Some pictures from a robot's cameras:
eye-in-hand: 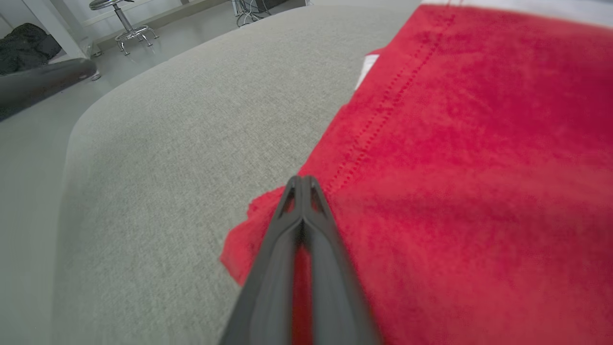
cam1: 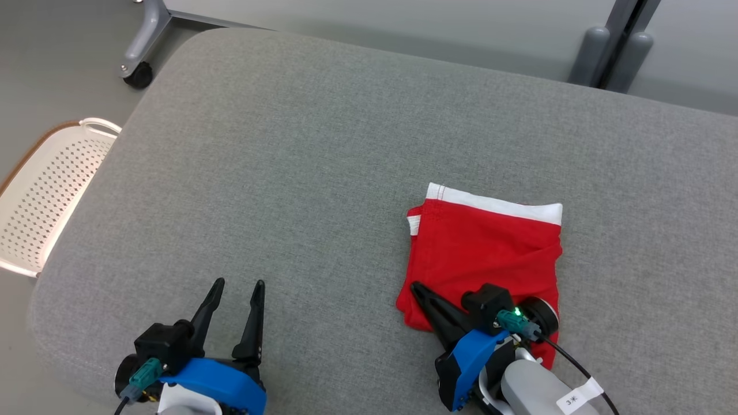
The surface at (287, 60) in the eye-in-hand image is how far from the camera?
26.0 cm.
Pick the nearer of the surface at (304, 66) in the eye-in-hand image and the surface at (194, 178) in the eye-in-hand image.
The surface at (194, 178) in the eye-in-hand image.
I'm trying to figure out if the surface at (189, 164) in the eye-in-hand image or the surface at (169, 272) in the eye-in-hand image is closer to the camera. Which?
The surface at (169, 272) in the eye-in-hand image.
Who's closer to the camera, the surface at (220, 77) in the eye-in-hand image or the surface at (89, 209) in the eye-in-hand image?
The surface at (89, 209) in the eye-in-hand image.
